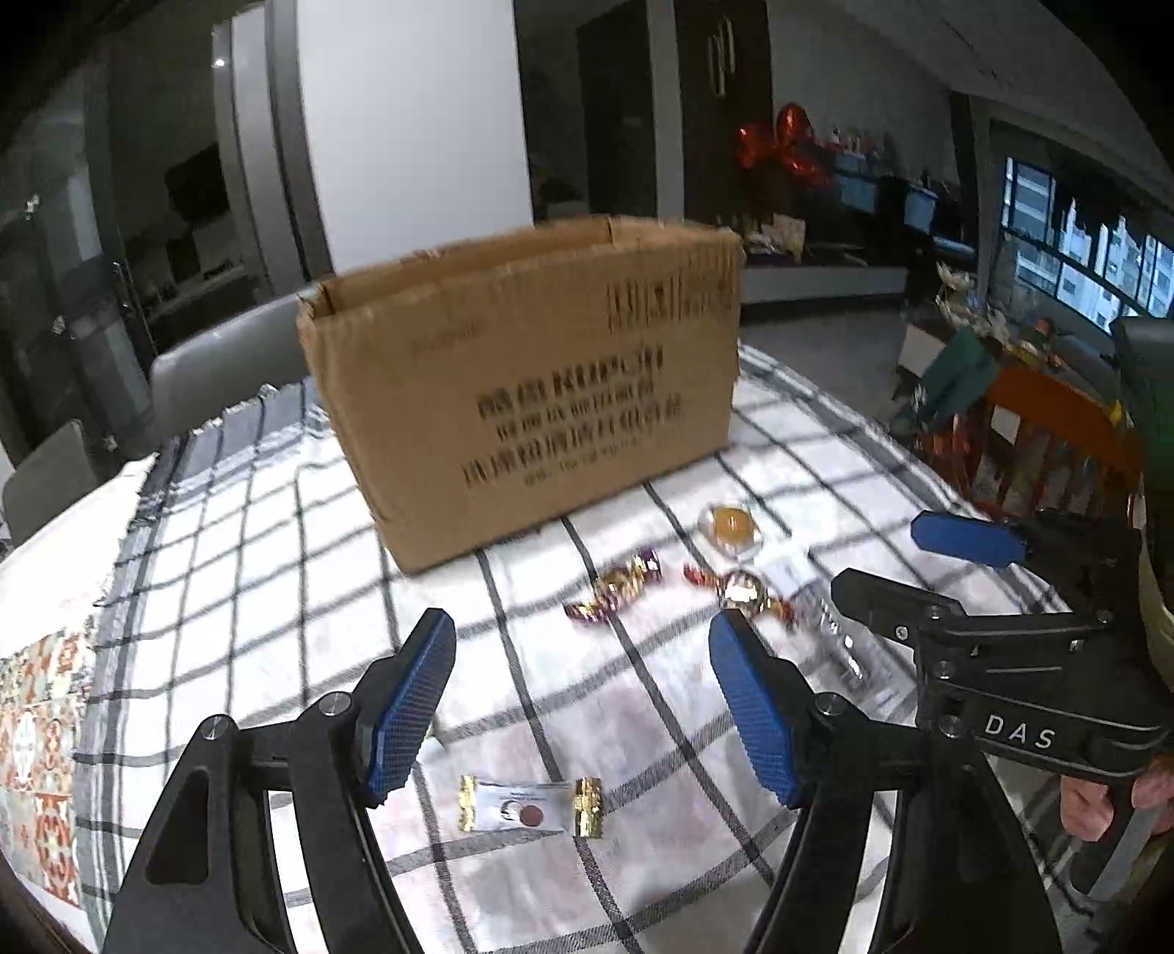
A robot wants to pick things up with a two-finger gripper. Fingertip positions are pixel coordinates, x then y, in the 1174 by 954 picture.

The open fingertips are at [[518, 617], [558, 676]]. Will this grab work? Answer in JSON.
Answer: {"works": false, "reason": "misses"}

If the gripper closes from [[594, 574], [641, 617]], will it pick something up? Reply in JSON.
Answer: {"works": true}

